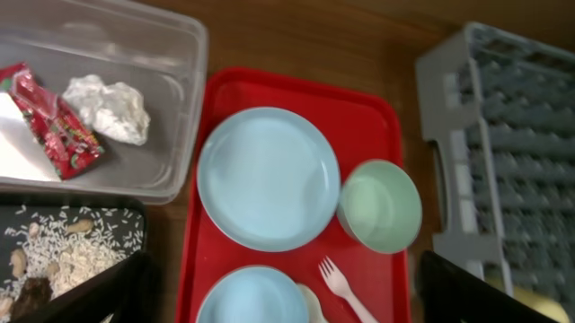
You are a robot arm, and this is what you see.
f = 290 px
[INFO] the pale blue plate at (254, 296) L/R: left
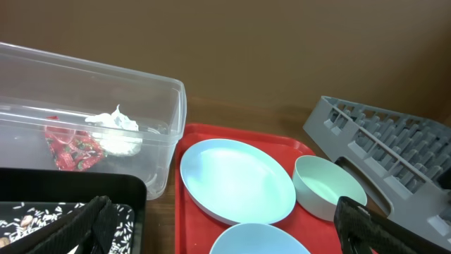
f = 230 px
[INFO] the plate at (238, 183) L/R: right
